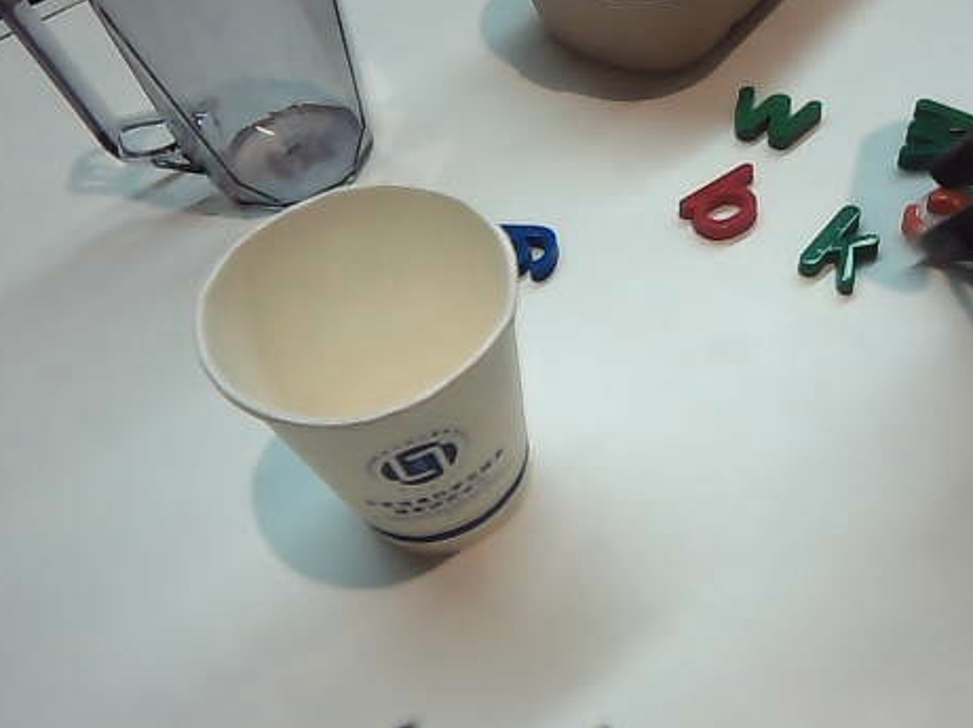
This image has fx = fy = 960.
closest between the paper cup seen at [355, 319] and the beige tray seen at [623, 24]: The paper cup.
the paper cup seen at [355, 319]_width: 9 cm.
